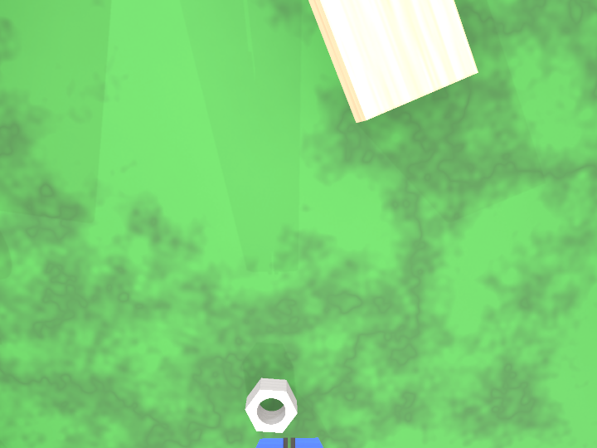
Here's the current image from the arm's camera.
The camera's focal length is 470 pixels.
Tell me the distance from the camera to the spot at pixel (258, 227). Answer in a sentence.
The depth of the spot at pixel (258, 227) is 16.3 cm.
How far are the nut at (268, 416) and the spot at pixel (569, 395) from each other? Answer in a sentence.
In the real scene, the nut at (268, 416) and the spot at pixel (569, 395) are separated by 11.3 cm, point to point.
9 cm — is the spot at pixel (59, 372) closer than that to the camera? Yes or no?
no
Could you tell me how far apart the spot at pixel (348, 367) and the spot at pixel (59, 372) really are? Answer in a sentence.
The 3D distance between the spot at pixel (348, 367) and the spot at pixel (59, 372) comes to 10.5 cm.
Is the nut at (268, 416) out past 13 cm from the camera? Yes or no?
yes
